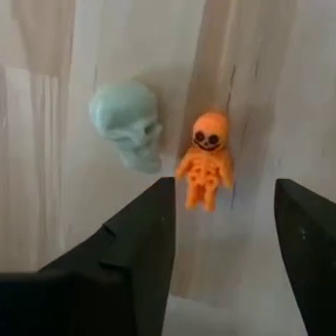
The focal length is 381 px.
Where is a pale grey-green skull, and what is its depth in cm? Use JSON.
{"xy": [129, 126], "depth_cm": 12.7}
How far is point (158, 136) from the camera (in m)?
0.133
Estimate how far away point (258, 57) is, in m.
0.123
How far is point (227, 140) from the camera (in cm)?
13.2
